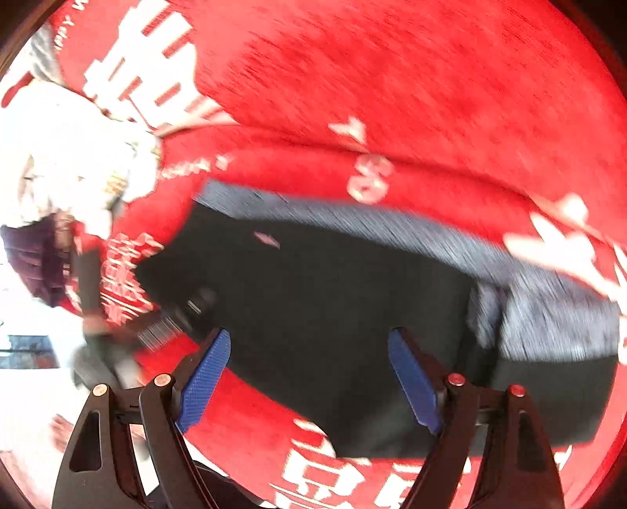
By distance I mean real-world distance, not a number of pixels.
range the spot at pixel (226,269) to the spot at pixel (401,293) ... 16 cm
the spot at pixel (255,371) to the spot at pixel (379,445) depth separation ... 4 cm
camera depth of the spot at pixel (226,269) ... 22 cm
the spot at pixel (281,277) distance to camera ... 21 cm
the spot at pixel (349,276) → the spot at pixel (379,445) length ... 15 cm
the spot at pixel (308,455) z distance from camera ... 17 cm
